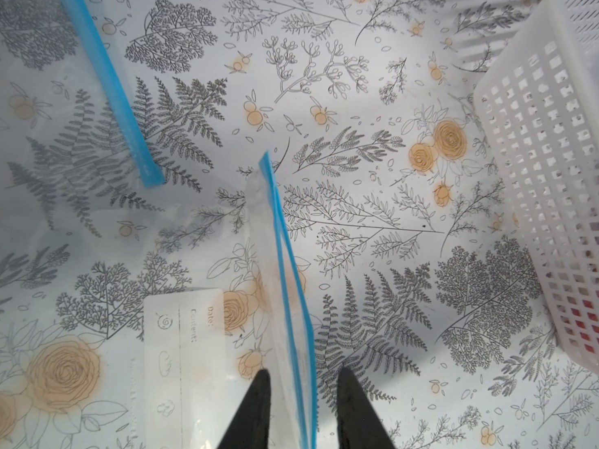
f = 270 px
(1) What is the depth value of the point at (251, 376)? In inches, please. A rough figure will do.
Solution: 8 inches
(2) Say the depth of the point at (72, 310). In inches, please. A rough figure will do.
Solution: 7 inches
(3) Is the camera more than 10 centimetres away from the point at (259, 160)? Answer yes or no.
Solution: yes
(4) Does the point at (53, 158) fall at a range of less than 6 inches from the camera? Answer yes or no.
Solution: no
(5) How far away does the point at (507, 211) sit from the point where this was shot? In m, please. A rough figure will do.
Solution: 0.28 metres
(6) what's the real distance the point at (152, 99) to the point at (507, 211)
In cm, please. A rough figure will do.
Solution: 34 centimetres
